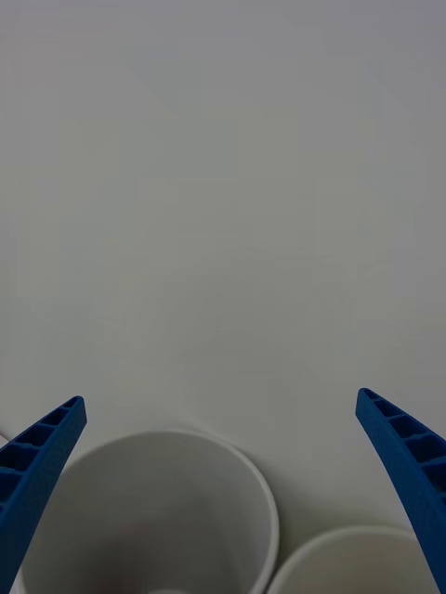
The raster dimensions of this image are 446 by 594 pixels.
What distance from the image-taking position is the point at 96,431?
0.51 metres

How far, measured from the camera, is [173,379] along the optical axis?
1.327 ft

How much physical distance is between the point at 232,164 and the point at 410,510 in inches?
10.68

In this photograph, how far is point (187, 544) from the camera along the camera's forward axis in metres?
0.41

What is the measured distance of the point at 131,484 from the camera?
40.0cm

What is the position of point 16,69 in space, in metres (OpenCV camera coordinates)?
(-0.240, -0.273, 0.427)

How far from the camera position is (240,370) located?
1.154 feet

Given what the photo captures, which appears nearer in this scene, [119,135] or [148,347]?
[119,135]

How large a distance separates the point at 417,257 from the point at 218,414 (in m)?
0.24

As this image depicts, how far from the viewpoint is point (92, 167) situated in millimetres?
397

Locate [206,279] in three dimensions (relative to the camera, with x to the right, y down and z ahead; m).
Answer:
(-0.012, -0.019, 0.349)

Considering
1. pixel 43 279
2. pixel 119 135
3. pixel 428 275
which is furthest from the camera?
pixel 43 279

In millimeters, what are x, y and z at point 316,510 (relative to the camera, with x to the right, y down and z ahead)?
(92, 200, 343)

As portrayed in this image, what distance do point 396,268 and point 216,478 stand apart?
0.921ft

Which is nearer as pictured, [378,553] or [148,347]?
[378,553]

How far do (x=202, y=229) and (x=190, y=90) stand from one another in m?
0.12

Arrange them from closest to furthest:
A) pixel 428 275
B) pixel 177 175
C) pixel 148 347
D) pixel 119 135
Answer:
pixel 428 275 → pixel 177 175 → pixel 119 135 → pixel 148 347

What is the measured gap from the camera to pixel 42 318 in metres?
0.52

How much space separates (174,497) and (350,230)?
345mm

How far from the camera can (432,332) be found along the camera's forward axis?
249 mm

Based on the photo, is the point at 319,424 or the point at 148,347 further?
the point at 148,347

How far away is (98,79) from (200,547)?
1.689 ft

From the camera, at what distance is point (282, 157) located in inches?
11.03
